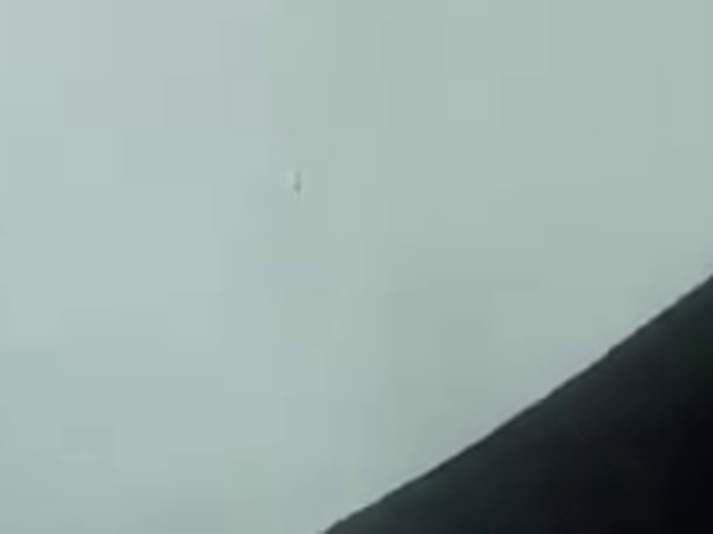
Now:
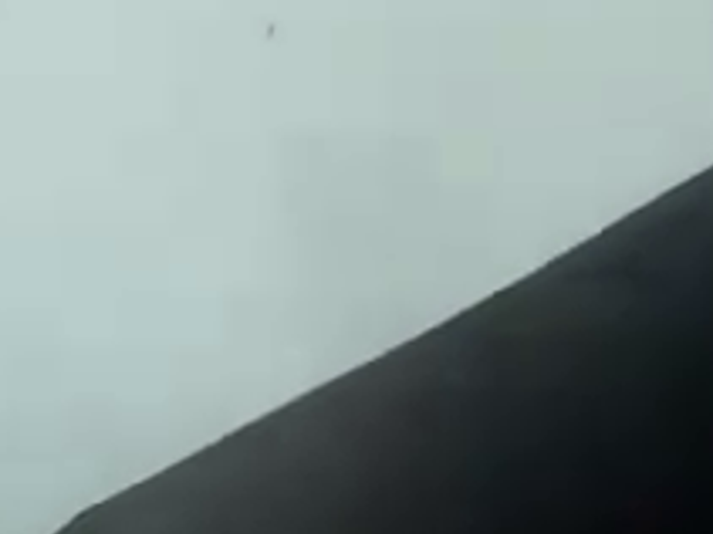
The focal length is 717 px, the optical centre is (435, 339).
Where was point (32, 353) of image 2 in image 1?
[98, 478]
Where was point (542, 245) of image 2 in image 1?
[559, 358]
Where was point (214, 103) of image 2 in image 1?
[250, 249]
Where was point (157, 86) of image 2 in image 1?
[196, 235]
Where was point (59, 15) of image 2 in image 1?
[100, 171]
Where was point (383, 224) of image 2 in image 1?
[413, 351]
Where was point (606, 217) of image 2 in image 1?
[614, 328]
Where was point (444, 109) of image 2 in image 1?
[457, 244]
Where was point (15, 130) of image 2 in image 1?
[69, 276]
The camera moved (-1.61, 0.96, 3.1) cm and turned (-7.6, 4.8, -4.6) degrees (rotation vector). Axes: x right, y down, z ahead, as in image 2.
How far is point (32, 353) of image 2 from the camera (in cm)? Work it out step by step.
In image 1: (98, 478)
Lens distortion: too large to triangulate
Estimated depth ~ 49.6 cm
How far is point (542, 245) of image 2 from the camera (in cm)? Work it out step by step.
In image 1: (559, 358)
Lens distortion: small
Corrected for the turn = (559, 358) rotated by (7.6, -4.8, 4.6) degrees = (500, 270)
Shift in x = 500 - 542 = -42 px
Pixels from centre = 500 - 435 = 65 px
Depth = (focal length * move right - pixels from centre * move ahead) / shift = (717 * (-1.61) - 65 * 3.1) / (-42) = (-1154.37 - 201.5) / (-42) = -1355.87 / (-42) = 32.3 cm
